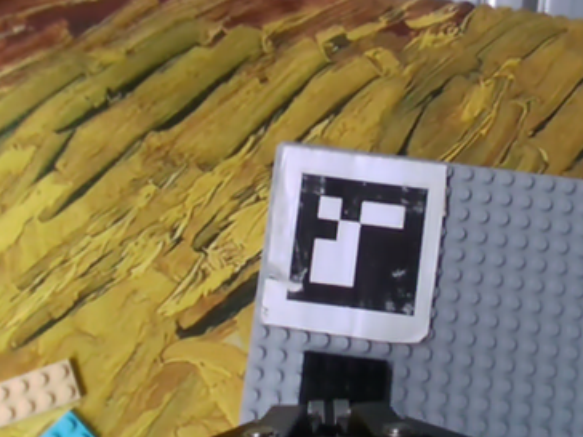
What is the true 3D distance from the flat black block seen at (346, 368) to the tag seen at (354, 245)?
0.047 m.

For this image, determine the depth of the tan block seen at (15, 399).
0.286 m.

From where this photo was taken, how far away is the tag seen at (354, 245)?
0.280 m.

Depth to the flat black block seen at (346, 368), please.
0.276 m.

Let me know the depth of pixel (23, 354).
0.289 m.

What's the length of the vector from the tan block seen at (15, 399) to pixel (23, 354)?
0.017 m.

Work out how far pixel (204, 128) is from the camera's viewpoint.
0.290 m.

How far is pixel (271, 159) to pixel (462, 79)?
0.083 m.

